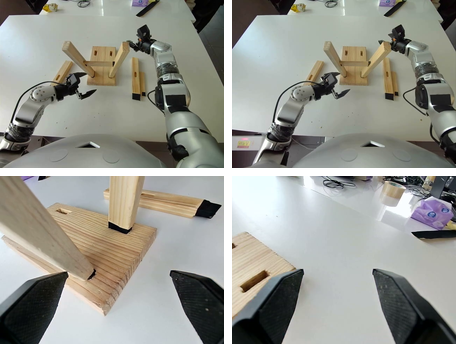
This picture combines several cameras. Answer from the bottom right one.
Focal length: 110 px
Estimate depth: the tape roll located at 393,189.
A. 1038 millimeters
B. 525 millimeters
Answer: B.
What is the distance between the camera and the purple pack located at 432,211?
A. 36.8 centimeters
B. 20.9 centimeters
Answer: A.
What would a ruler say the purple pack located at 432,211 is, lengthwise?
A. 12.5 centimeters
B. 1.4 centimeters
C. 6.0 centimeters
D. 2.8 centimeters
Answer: A.
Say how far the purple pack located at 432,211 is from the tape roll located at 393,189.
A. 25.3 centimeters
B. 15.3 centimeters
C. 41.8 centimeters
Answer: A.
